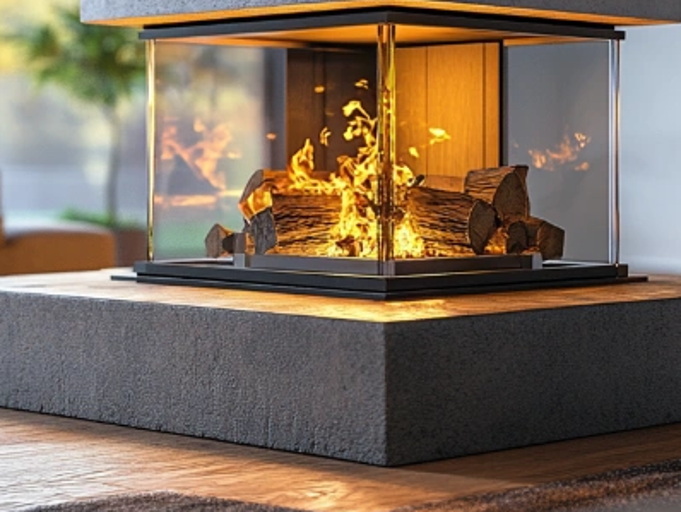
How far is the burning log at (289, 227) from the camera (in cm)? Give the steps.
Edges: (249, 223), (337, 223)
Real size: about 20.3 cm
Apparent size = 337 - 249 = 88 px
Focal length: about 1690 px
Distance from the camera = focal length * real size / apparent size = 1690 * 20.3 / 88 = 389.9 cm
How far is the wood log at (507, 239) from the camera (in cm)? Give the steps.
Edges: (484, 248), (528, 248)
Real size: about 10.3 cm
Apparent size = 528 - 484 = 44 px
Distance from the camera = focal length * real size / apparent size = 1690 * 10.3 / 44 = 395.6 cm
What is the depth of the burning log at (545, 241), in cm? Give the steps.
Edges: (544, 219), (544, 260)
Real size: about 9.8 cm
Apparent size = 260 - 219 = 41 px
Distance from the camera = focal length * real size / apparent size = 1690 * 9.8 / 41 = 404.0 cm
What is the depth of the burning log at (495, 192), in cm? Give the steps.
Edges: (464, 190), (528, 190)
Real size: about 14.9 cm
Apparent size = 528 - 464 = 64 px
Distance from the camera = focal length * real size / apparent size = 1690 * 14.9 / 64 = 393.5 cm
